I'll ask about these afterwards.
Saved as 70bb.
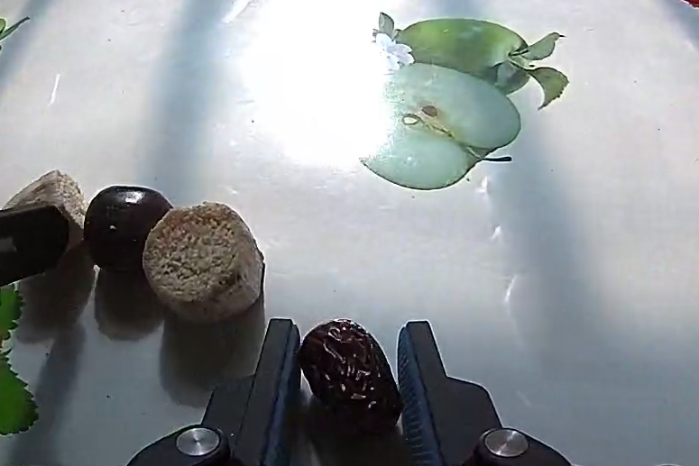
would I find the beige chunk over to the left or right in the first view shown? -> left
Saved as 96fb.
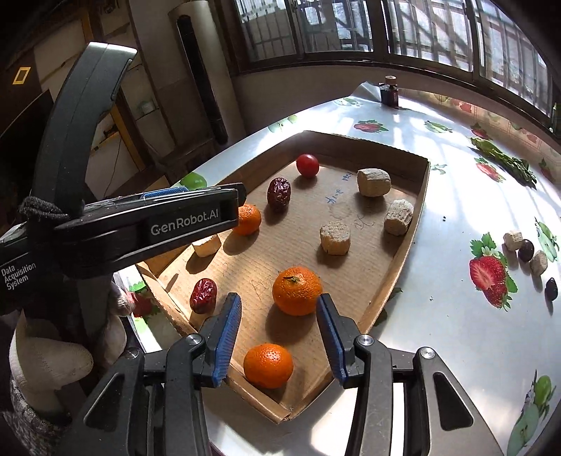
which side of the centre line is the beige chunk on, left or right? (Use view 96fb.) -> right
